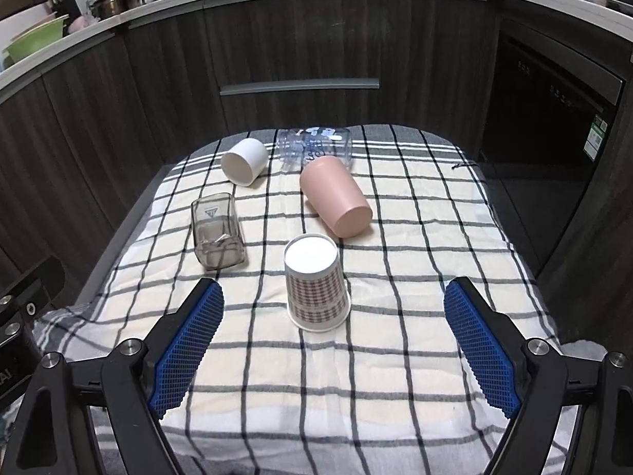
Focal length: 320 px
the white cup seen at column 245, row 161 aperture needed	3 in.
closer to camera (the plaid cloth seen at column 405, row 357 vs the dishwasher seen at column 550, row 109)	The plaid cloth.
line length the pink cup seen at column 337, row 198 to the checked paper cup seen at column 315, row 287	6 in.
far object the white cup seen at column 245, row 161 vs the pink cup seen at column 337, row 198	The white cup.
